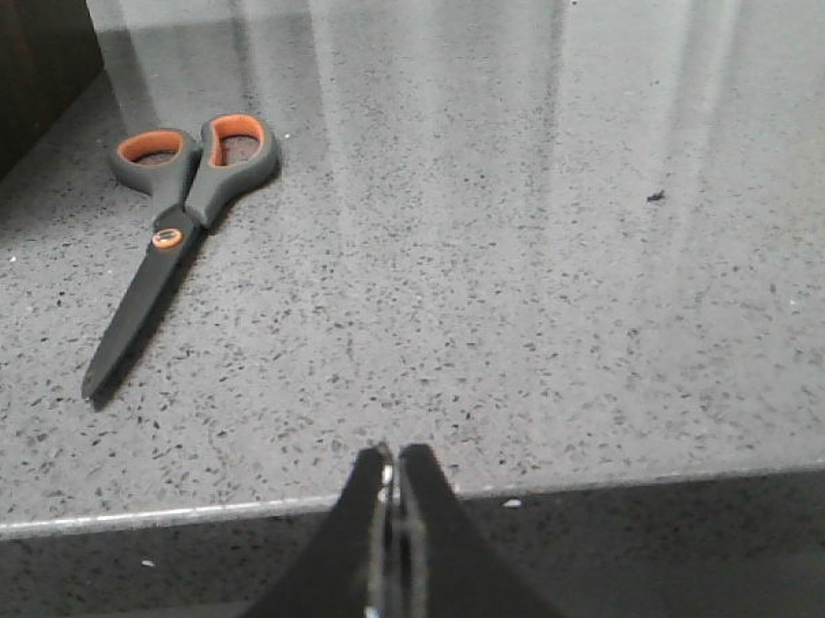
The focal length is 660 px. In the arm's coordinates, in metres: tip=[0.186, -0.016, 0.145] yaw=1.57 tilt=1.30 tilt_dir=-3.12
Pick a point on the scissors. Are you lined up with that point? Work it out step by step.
Scissors: at (170, 185)
Going straight down, the gripper lands at: (414, 611)
Offset right in the picture ≈ -0.093 m
Offset up in the picture ≈ 0.185 m
Picture right, in the arm's axes = (cos(yaw), sin(yaw)) = (cos(1.57), sin(1.57)) = (0.001, 1.000)
Picture up, in the arm's axes = (-sin(yaw), cos(yaw)) = (-1.000, 0.001)
Move = offset right * picture right + offset up * picture up = -0.093 * (0.001, 1.000) + 0.185 * (-1.000, 0.001) = (-0.185, -0.093) m
New position = tip + move = (0.186, -0.016) + (-0.185, -0.093) = (0.001, -0.109) m
Length of the move = sqrt((-0.185)^2 + (-0.093)^2) = 0.207 m
Lined up (within 0.02 m)? 0.207 >= 0.02, so no
